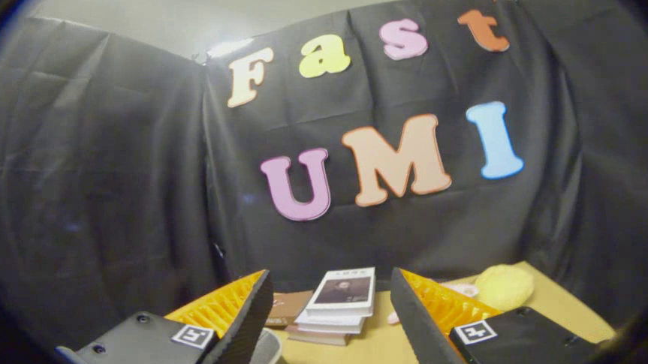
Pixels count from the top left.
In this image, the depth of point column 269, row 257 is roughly 108.9 centimetres.
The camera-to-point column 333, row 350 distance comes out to 46.2 centimetres.
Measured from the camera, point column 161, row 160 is 94.6 centimetres away.
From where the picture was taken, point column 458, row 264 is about 79.2 centimetres away.
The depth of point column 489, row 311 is 7.7 centimetres.
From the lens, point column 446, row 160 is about 82.9 centimetres away.
